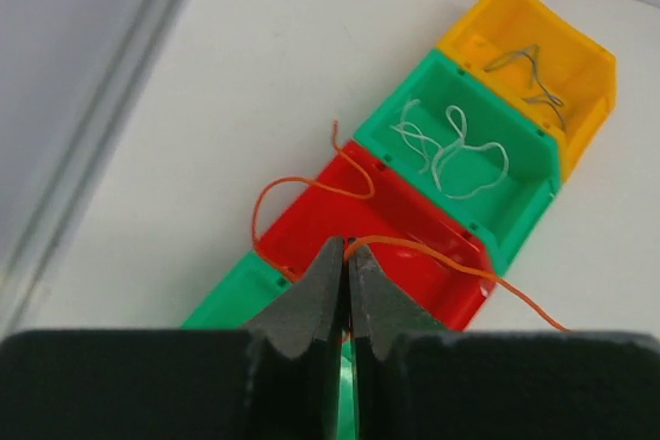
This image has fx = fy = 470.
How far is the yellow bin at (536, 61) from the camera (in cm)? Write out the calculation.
Physical size ≈ 18.0 cm
Opposite edges: (473, 7), (599, 127)
Apparent size = √((599 − 473)² + (127 − 7)²) = 174 px
Distance from the camera = focal length × physical size / apparent size = 470 × 18.0 / 174 = 48.6 cm
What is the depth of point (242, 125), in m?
0.462
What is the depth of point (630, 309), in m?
0.458
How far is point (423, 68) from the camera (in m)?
0.425
